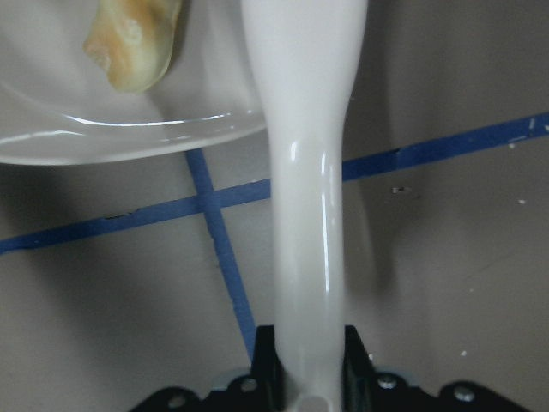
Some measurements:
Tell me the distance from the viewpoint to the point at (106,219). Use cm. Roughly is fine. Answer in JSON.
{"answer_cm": 22}
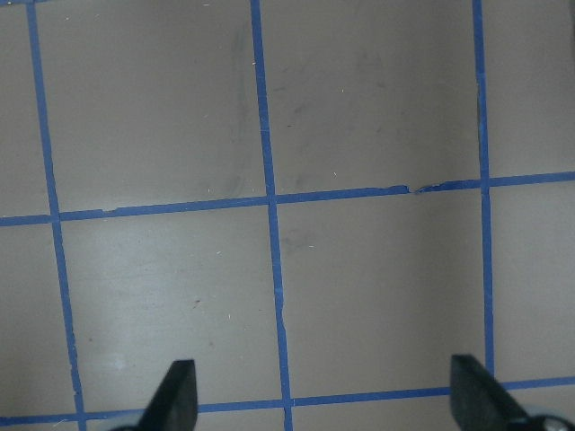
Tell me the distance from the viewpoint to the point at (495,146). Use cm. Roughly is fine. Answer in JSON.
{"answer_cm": 46}
